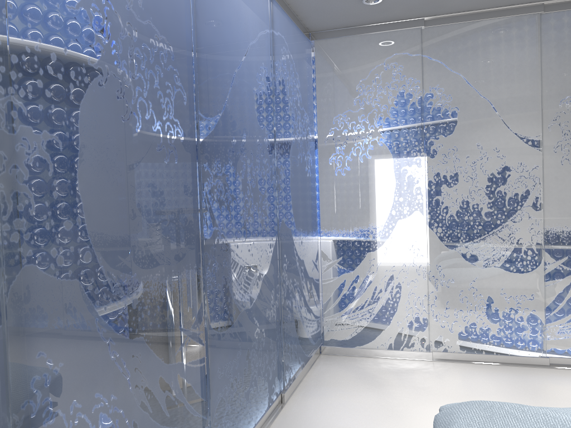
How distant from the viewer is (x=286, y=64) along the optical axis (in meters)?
3.49

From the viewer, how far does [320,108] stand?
4177 mm

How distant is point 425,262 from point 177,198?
2525 mm

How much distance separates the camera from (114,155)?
1.67m

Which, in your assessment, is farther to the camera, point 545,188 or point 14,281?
point 545,188

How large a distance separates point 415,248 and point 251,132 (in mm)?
1853

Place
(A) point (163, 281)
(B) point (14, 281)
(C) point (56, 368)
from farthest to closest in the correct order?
1. (A) point (163, 281)
2. (C) point (56, 368)
3. (B) point (14, 281)

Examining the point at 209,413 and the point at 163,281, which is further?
the point at 209,413

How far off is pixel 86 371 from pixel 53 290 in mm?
300

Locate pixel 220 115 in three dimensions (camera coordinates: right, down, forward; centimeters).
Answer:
(-32, -49, 246)

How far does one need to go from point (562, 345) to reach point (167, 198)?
3316mm

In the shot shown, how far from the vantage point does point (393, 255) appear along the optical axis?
4059 millimetres

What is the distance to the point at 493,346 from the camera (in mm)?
3889

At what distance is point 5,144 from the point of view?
125 cm

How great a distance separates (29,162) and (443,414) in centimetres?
179

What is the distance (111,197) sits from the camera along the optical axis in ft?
5.43

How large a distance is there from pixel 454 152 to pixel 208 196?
2366mm

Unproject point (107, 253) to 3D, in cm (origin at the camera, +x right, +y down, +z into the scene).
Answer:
(-59, 13, 163)

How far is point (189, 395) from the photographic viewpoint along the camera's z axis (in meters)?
2.14

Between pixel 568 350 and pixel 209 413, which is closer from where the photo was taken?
pixel 209 413

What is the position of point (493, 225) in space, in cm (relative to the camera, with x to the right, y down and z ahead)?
(162, 9, 385)

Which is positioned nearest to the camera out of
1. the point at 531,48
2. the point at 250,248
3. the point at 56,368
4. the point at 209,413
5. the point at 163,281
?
the point at 56,368

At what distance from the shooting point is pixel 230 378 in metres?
2.50
